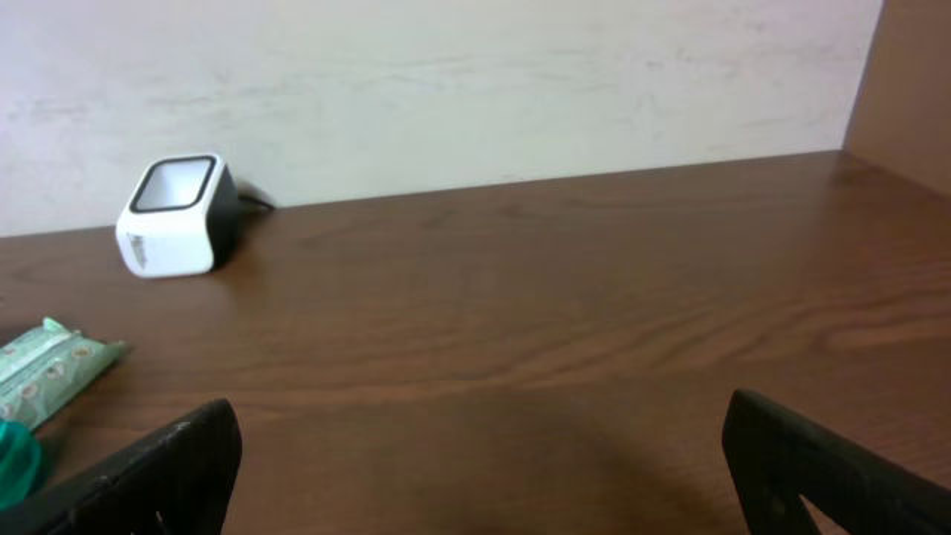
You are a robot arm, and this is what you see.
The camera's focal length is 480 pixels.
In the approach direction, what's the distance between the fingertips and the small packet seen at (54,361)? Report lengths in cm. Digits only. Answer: 20.4
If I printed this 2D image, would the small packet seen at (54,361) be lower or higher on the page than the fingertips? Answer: higher
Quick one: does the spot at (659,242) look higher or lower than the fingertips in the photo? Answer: higher
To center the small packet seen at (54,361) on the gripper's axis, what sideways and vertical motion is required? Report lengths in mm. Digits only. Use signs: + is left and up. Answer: 295, -130
